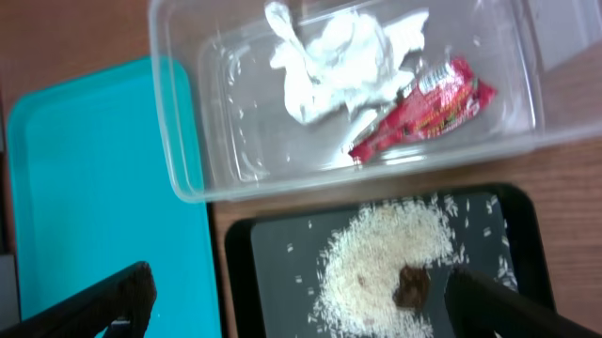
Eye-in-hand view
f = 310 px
the point at (156, 278) depth	37.1 cm
est. distance the point at (287, 313) to the point at (444, 49)	30.7 cm
camera-to-point at (515, 15) distance	26.3 cm
the point at (287, 313) observed depth	32.4 cm
direct distance the point at (52, 279)–the point at (502, 236)	55.3 cm
closest to lens, the point at (444, 49) or the point at (150, 165)	The point at (444, 49)
the point at (52, 279) distance to camera	41.9 cm
